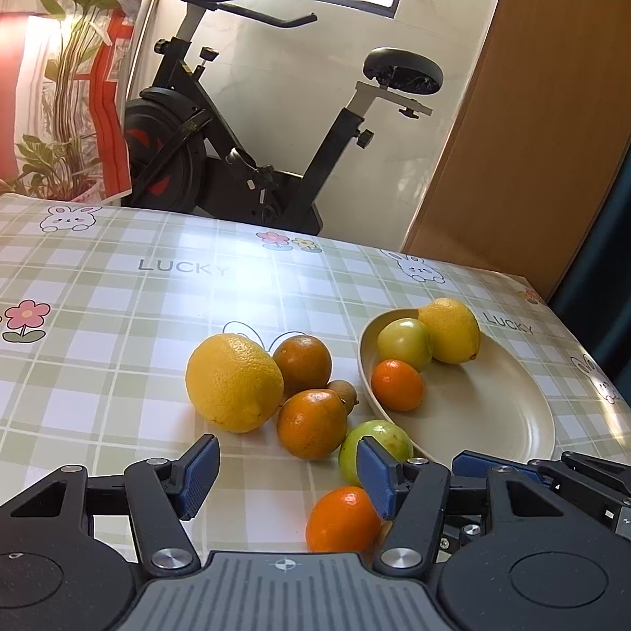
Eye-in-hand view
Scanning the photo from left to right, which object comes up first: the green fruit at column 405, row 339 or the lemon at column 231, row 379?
The lemon
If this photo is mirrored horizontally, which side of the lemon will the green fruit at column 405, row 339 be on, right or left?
Left
